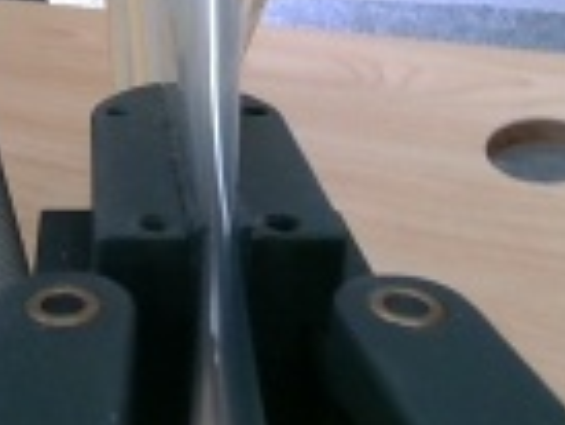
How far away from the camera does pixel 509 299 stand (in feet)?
1.25

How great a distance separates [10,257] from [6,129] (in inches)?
10.16

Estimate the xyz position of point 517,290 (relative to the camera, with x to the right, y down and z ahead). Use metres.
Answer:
(0.090, 0.030, 0.385)

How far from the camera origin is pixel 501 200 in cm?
42.7

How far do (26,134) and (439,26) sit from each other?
4.386ft

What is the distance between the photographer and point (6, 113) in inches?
21.05

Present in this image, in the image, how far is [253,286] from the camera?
8.3cm

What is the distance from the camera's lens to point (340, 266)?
8.6 centimetres

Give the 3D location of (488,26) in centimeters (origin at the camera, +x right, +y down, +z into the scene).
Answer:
(36.8, -34.3, 171.5)

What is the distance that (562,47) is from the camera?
64.28 inches

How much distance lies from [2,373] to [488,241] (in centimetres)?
36.0

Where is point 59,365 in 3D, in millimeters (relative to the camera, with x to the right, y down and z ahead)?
(-16, 11, 66)

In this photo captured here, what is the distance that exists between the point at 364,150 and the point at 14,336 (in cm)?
40.5

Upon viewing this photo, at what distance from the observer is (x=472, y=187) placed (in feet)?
1.43

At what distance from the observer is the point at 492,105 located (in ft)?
1.58

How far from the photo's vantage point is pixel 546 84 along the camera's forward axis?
0.49 meters
